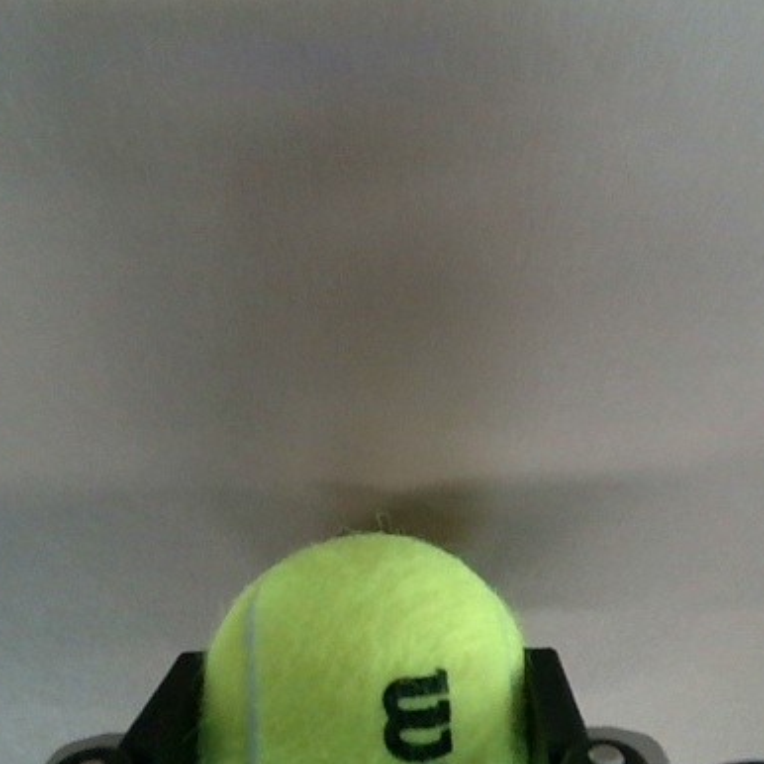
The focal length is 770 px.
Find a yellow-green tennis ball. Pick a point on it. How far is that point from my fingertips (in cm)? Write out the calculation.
Where the fingertips would meet: pixel (368, 681), depth ~ 16.4 cm
Yellow-green tennis ball: pixel (363, 681), depth ~ 12.2 cm
Forward = object depth - fingertip depth = 12.2 - 16.4 = -4.2 cm
Right of the fingertips ~ 0.2 cm
Down from the fingertips ~ -1.5 cm
Total distance = sqrt(forward**2 + right**2 + down**2) = sqrt((-4.2)**2 + 0.2**2 + (-1.5)**2) = 4.5 cm
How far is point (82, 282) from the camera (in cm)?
15.0
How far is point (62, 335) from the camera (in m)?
0.155
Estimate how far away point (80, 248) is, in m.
0.147
